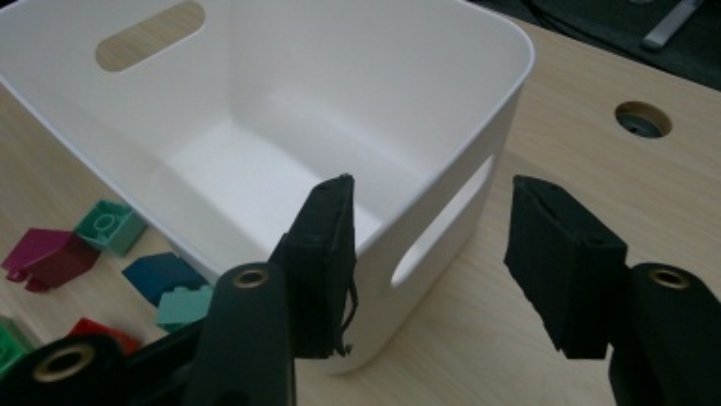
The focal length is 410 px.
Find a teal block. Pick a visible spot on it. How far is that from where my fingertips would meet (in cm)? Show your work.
Where the fingertips would meet: at (429, 203), depth ≈ 11.2 cm
Teal block: at (111, 226), depth ≈ 28.6 cm
Ahead = object depth − fingertip depth = 28.6 − 11.2 = 17.4 cm
Right of the fingertips ≈ -21.0 cm
Down from the fingertips ≈ 2.6 cm
Total distance = √(ahead² + right² + down²) = √(17.4² + (-21.0)² + 2.6²) = 27.4 cm
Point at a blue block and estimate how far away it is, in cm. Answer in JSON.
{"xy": [158, 273], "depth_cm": 25.3}
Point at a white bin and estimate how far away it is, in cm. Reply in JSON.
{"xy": [335, 72], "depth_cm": 33.3}
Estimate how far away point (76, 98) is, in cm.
26.5
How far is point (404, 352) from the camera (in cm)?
25.2
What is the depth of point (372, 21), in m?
0.271
